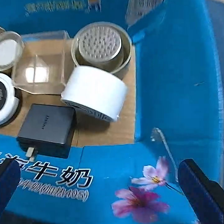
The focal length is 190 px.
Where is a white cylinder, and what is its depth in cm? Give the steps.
Pixel: (95, 94)
Endpoints: (68, 81), (123, 103)
Apparent span = sqrt((123 - 68)**2 + (103 - 81)**2) = 59 px
Physical span ~ 5.5 cm
Depth = focal length * physical span / apparent span = 190 * 5.5 / 59 = 17.7 cm
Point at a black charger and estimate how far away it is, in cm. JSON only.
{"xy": [48, 130], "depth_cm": 18.5}
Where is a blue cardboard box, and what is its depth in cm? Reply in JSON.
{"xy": [177, 81], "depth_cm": 17.3}
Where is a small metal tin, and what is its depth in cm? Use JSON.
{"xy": [5, 52], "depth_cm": 22.7}
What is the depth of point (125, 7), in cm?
20.0
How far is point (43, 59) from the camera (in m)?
0.244
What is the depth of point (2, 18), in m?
0.224
